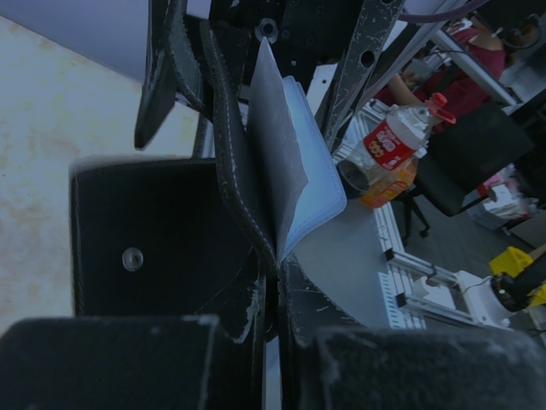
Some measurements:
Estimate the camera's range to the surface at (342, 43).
Around 219 millimeters.

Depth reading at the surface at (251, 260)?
Around 122 millimeters.

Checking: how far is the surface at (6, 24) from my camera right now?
Around 663 millimeters.

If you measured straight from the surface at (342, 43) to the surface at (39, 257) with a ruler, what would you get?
Around 459 millimeters.

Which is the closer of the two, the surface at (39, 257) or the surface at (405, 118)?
The surface at (39, 257).

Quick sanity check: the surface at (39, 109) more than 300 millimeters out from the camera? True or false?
True.

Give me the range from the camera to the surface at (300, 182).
Around 99 millimeters.

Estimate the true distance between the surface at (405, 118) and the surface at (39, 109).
Around 713 millimeters.

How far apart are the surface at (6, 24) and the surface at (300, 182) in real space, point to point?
Around 816 millimeters.

